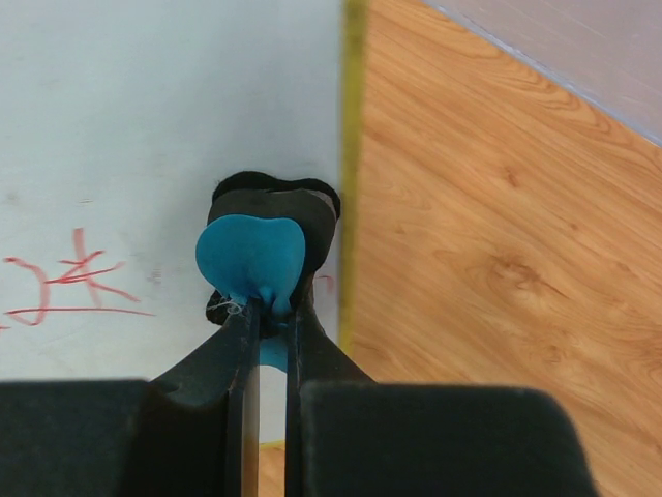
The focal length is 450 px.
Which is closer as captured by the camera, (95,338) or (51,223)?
(51,223)

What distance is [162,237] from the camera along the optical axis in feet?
0.435

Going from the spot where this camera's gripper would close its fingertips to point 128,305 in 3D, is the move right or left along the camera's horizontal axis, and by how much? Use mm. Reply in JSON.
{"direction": "left", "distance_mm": 52}

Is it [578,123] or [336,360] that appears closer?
[336,360]

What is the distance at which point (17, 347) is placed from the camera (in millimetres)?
149

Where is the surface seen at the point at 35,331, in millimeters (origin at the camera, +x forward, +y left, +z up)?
(146, 103, -29)

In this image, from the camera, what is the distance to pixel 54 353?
0.154m

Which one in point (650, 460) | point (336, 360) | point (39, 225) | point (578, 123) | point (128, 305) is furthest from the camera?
point (578, 123)

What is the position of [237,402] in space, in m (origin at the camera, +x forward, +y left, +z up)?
(0.062, 0.013, -0.022)

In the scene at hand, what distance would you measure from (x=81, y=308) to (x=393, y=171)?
0.750ft

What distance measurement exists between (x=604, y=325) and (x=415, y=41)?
9.55 inches

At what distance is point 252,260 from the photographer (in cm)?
11.9

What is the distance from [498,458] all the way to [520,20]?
36.3 centimetres

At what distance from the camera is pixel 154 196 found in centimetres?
12.3

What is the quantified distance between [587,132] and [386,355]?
224 mm

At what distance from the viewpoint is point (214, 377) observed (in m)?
0.078

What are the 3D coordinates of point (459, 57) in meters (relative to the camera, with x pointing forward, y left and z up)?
(0.340, -0.096, 0.144)

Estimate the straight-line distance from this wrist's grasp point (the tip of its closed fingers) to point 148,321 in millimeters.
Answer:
48

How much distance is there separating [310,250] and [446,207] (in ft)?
0.700

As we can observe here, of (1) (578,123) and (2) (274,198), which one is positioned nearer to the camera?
(2) (274,198)

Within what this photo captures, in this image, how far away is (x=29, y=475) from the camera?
1.11 inches

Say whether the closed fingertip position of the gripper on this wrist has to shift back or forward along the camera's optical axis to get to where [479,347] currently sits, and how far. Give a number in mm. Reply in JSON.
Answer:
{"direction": "forward", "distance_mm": 155}

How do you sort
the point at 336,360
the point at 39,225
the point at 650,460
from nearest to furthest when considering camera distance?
the point at 336,360, the point at 39,225, the point at 650,460

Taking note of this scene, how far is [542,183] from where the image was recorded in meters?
0.330

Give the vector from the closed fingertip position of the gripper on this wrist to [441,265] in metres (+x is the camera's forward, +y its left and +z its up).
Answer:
(0.162, -0.092, 0.007)

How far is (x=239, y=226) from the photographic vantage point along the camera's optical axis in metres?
0.116

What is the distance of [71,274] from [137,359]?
44mm
